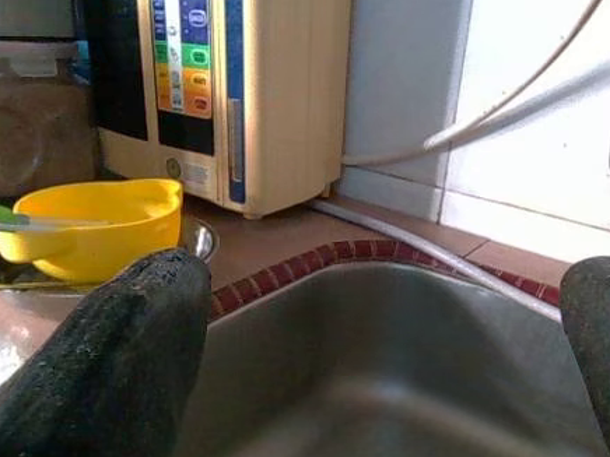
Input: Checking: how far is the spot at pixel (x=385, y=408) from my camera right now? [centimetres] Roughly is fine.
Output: ~51 cm
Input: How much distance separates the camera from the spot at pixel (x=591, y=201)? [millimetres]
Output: ~468 mm
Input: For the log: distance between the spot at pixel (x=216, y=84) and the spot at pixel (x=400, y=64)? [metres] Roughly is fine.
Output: ~0.19 m
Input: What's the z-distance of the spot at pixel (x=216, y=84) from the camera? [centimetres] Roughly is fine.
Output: ~48 cm
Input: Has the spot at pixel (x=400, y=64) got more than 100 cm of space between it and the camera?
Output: no
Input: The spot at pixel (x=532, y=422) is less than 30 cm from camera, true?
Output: no
